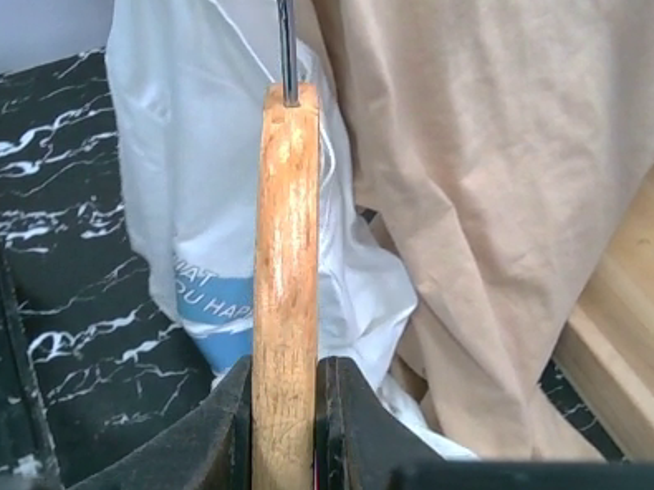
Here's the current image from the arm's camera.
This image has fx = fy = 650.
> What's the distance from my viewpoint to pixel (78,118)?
0.699 m
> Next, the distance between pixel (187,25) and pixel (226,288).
0.178 m
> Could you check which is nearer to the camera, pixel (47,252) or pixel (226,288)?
pixel (226,288)
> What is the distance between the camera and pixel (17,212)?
0.618 m
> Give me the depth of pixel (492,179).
0.404 m
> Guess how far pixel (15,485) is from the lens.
0.033 m
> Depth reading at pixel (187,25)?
0.304 m
